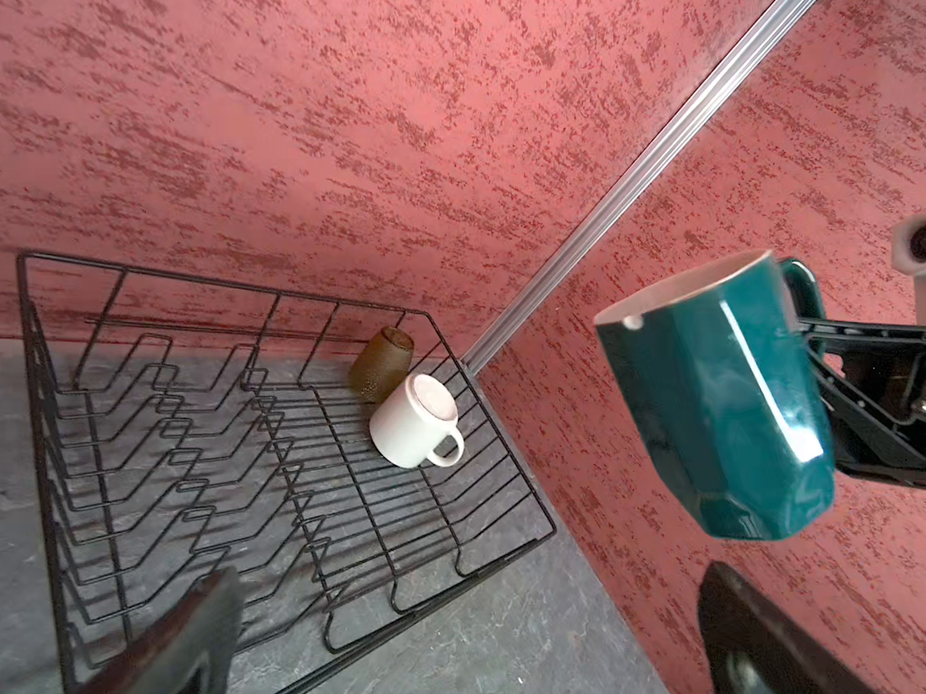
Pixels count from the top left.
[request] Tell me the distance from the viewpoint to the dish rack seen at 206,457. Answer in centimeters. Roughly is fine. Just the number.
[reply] 45
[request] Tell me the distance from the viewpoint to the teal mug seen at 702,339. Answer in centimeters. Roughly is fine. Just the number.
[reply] 19
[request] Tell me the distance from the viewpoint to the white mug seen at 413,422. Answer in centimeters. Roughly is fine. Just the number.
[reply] 55
